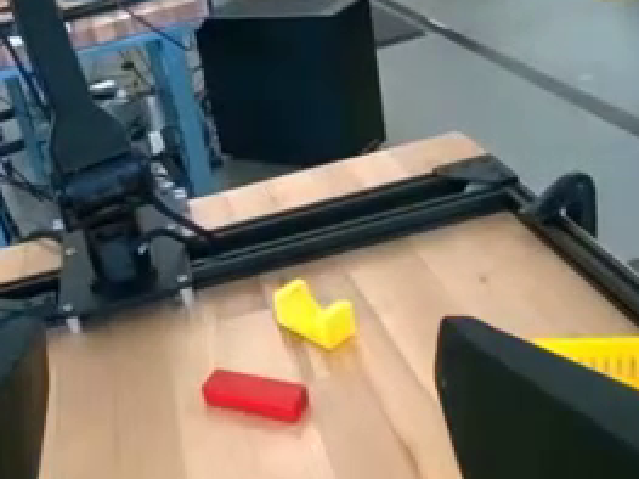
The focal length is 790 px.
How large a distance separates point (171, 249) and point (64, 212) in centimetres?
11.2

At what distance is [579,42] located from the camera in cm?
360.2

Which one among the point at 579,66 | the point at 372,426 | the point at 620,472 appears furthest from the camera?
the point at 579,66

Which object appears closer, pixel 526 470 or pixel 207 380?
pixel 526 470

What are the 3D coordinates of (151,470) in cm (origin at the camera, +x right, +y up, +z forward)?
(-11.6, -15.9, 53.1)

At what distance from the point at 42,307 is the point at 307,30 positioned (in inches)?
78.81

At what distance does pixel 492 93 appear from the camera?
10.655ft

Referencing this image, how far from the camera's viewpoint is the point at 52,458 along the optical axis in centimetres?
54.9

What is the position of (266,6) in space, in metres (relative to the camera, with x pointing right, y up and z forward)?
(-0.190, 0.802, 2.684)

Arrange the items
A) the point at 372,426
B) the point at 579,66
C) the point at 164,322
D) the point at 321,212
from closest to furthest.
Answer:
the point at 372,426 → the point at 164,322 → the point at 321,212 → the point at 579,66

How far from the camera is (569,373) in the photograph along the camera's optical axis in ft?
0.30

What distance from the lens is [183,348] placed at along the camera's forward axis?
647mm

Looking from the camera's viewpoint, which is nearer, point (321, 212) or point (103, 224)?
point (103, 224)

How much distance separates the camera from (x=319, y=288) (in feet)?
2.29

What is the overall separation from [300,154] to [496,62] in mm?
1227

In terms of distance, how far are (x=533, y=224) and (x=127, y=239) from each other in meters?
0.36

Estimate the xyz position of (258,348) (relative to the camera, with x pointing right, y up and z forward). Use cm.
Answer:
(-5.1, -8.8, 63.6)

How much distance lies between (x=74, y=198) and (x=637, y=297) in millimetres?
447

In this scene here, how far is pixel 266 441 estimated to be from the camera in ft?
1.79

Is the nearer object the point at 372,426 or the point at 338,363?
the point at 372,426

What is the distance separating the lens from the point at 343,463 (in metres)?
0.52

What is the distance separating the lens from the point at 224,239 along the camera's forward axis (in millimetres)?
757

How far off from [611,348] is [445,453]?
118 millimetres
